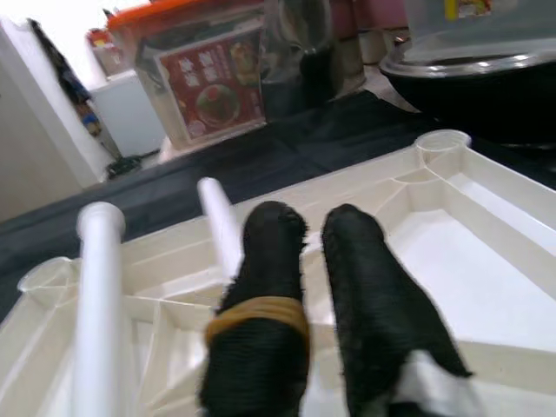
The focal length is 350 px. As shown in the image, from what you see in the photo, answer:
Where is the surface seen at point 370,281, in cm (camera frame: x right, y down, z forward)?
(1.7, 1.5, 6.9)

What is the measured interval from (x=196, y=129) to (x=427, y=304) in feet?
2.221

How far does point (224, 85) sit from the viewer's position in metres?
0.661

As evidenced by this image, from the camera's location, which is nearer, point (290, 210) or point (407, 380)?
point (407, 380)

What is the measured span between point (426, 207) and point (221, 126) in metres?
0.529

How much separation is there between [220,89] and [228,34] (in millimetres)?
97

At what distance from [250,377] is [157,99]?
668mm

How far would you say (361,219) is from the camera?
0.090 m

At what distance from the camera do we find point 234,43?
628 mm

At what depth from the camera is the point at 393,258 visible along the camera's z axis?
0.251 ft

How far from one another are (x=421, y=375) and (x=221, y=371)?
36mm

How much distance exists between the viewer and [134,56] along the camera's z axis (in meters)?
0.611

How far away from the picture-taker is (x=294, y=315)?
6.6 centimetres

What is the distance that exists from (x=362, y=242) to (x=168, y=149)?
69.3cm

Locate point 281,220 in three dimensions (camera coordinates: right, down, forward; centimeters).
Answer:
(0.0, 0.5, 8.8)

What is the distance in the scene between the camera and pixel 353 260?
0.248ft

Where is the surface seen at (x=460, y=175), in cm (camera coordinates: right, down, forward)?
(13.0, -1.9, 26.0)

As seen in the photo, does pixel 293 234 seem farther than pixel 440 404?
Yes

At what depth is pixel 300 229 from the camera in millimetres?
90

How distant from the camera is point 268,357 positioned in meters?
0.065
